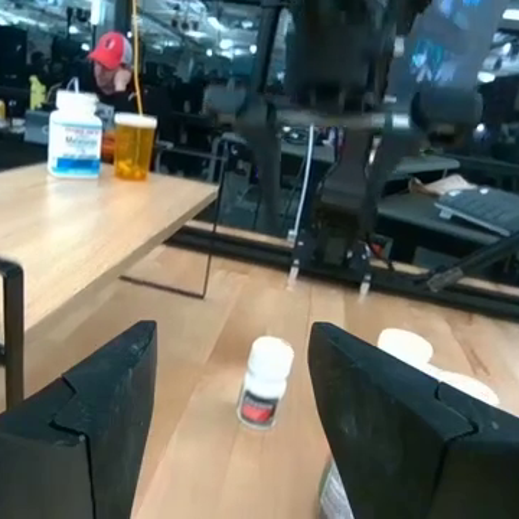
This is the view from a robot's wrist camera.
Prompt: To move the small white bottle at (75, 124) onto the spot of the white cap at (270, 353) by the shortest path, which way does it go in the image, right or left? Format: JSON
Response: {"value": "right"}

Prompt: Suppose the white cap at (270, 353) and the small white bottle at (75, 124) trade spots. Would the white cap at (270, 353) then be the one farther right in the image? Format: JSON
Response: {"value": "no"}

